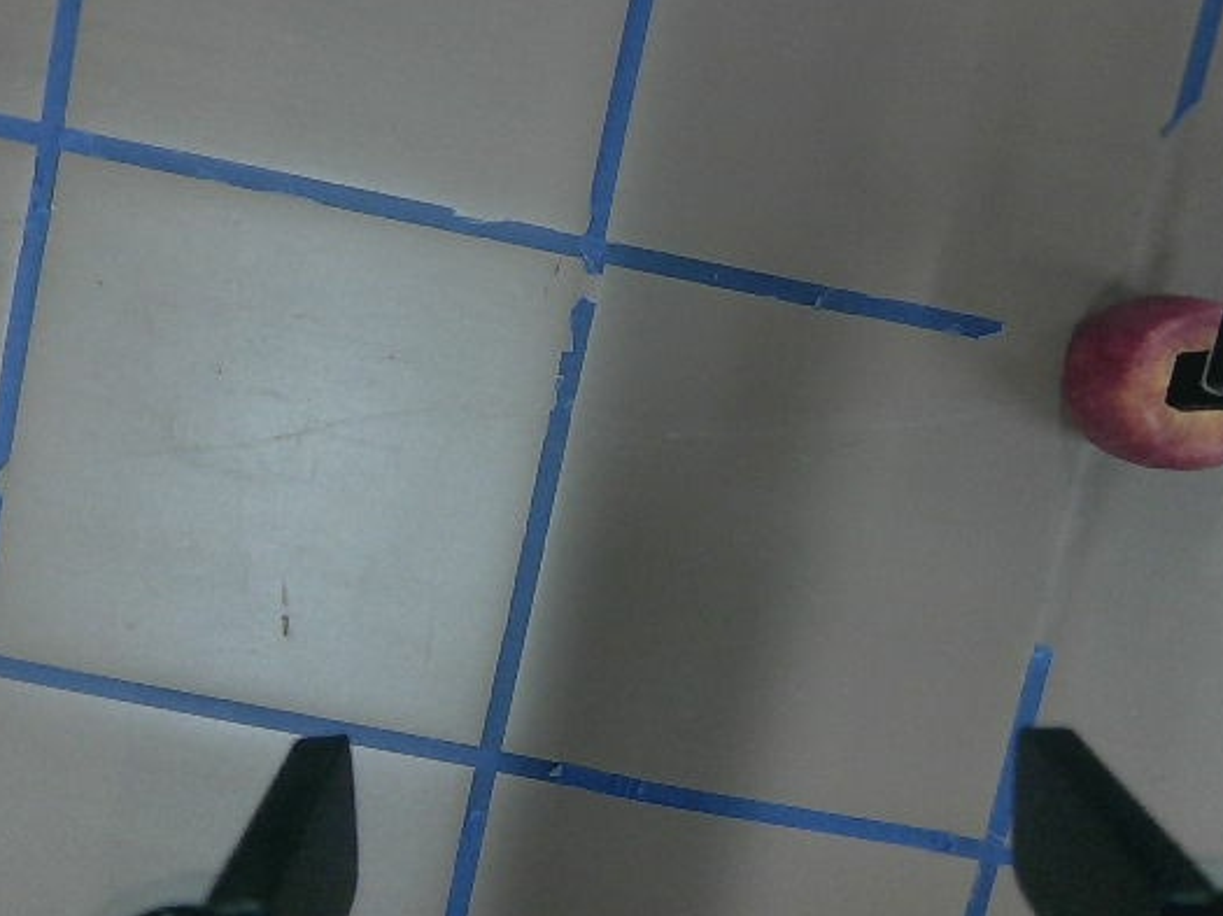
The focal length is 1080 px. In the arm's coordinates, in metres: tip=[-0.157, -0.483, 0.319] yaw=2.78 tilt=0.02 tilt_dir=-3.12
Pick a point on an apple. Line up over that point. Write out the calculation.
Apple: pixel (1128, 343)
Going straight down, the gripper lands at: (608, 424)
Offset right in the image ≈ 0.207 m
Offset up in the image ≈ 0.037 m
Image right, in the arm's axes = (cos(yaw), sin(yaw)) = (cos(2.78), sin(2.78)) = (-0.935, 0.354)
Image up, in the arm's axes = (-sin(yaw), cos(yaw)) = (-0.354, -0.935)
Move = offset right · image right + offset up · image up = 0.207 · (-0.935, 0.354) + 0.037 · (-0.354, -0.935) = (-0.207, 0.039) m
New position = tip + move = (-0.157, -0.483) + (-0.207, 0.039) = (-0.364, -0.444) m
Distance to move = √((-0.207)² + 0.039²) = 0.211 m
Lined up to begin with (within 0.02 m)? 0.211 ≥ 0.02, so no
